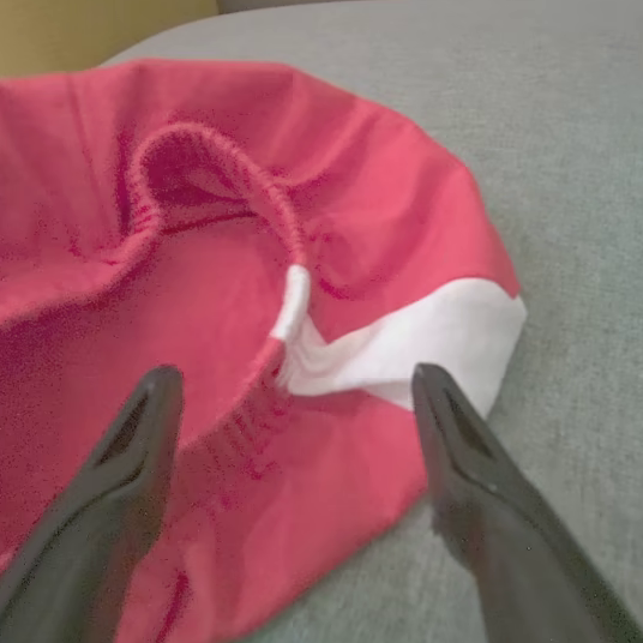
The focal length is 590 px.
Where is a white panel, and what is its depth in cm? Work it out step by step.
Pixel: (413, 341)
Edges: (274, 328), (514, 350)
Span in pixels = √((514 - 274)² + (350 - 328)²) = 241 px
True span ≈ 5.5 cm
Depth = focal length · true span / span in pixels = 590 · 5.5 / 241 = 13.5 cm
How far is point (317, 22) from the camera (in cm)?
38.5
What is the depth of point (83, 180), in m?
0.14
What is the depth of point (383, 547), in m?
0.12
